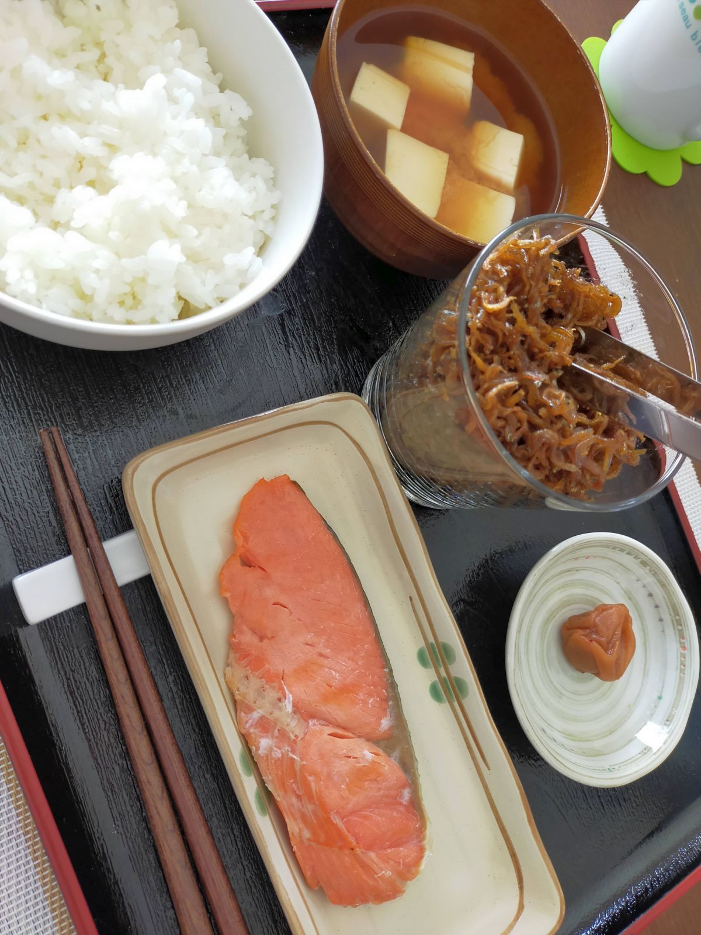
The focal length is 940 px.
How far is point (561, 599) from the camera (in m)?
0.362
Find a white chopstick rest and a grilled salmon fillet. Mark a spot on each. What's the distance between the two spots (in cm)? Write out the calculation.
White chopstick rest: at (66, 582), depth ≈ 29.5 cm
Grilled salmon fillet: at (317, 700), depth ≈ 31.2 cm
Gap in the image plane ≈ 8.8 cm
Depth gap = 31.2 - 29.5 = 1.7 cm
Straight-line distance = √(gap in the image plane² + depth gap²) = √(8.8² + 1.7²) = 9.0 cm
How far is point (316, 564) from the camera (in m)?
0.322
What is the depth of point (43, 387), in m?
0.306
